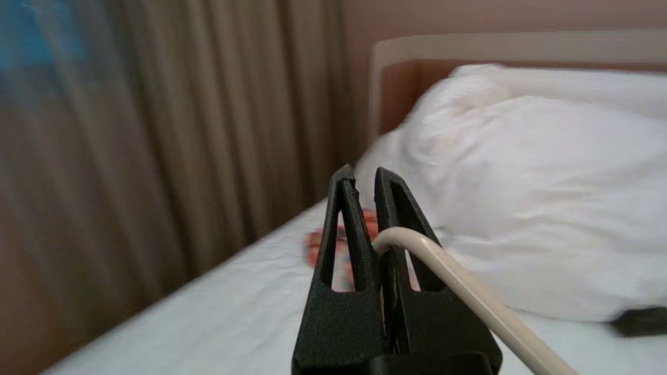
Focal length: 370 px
- Which lies at a shorter distance from the camera: the surface at (3, 334) or the surface at (252, 34)?
= surface at (3, 334)
- Say the depth of the surface at (273, 188). In meters, please. No need to be exact.
= 1.9
- How much is the distance from the surface at (273, 188) to the surface at (287, 43) (meters)? No need to be exact.
= 0.7
- How far do you reckon the surface at (53, 90) is from the surface at (336, 31) (meters)? No need to be exact.
= 1.4
- Length of the straight line joining the surface at (252, 34) and the surface at (166, 183) (meters)? No need to be exact.
= 0.8
- What's the front-to-back distance from the surface at (53, 90) to the surface at (287, 43), relative to the camera (meters)? No need to be exact.
= 0.6
- Find the depth of the surface at (166, 183). In meters, please. No need to be exact.
= 1.6
- is the surface at (336, 31) further away than 5 m from cam
= nope
